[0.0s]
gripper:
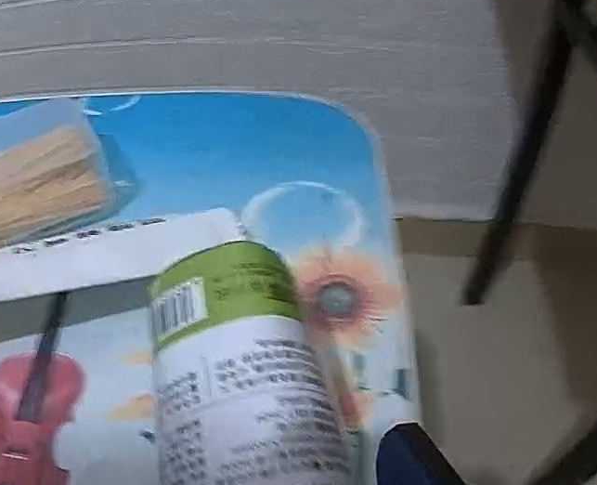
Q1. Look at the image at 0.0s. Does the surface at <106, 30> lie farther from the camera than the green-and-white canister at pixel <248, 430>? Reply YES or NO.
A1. YES

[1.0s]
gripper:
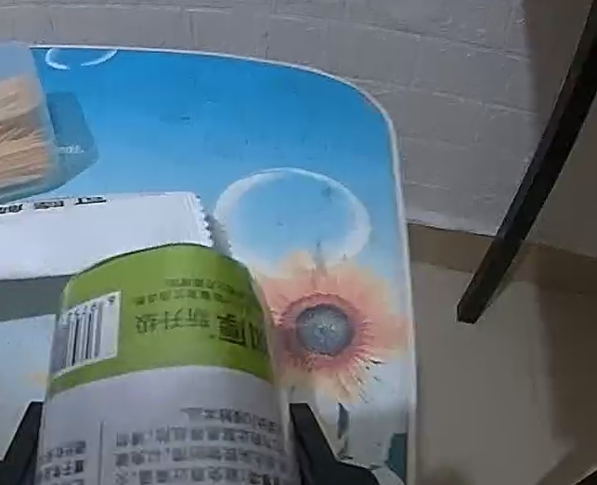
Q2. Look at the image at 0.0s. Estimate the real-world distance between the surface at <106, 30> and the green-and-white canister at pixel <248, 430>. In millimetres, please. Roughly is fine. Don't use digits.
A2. seven hundred nine millimetres

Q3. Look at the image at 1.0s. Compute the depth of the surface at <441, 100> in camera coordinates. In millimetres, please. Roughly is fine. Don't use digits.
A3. seven hundred nineteen millimetres

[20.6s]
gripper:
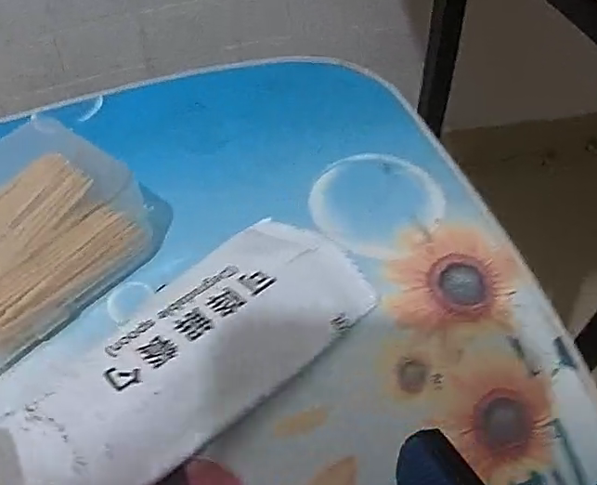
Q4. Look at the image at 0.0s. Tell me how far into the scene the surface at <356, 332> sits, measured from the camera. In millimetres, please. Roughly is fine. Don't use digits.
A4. one hundred ninety-four millimetres

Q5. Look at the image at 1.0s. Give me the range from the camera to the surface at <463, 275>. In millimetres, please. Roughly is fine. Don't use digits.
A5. nine hundred forty-four millimetres

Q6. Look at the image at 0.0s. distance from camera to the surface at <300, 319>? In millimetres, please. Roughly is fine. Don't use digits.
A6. one hundred forty-six millimetres

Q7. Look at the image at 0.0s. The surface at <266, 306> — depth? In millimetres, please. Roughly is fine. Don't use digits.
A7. one hundred forty millimetres

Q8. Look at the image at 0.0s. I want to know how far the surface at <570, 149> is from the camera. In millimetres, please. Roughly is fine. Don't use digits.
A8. eight hundred fourteen millimetres

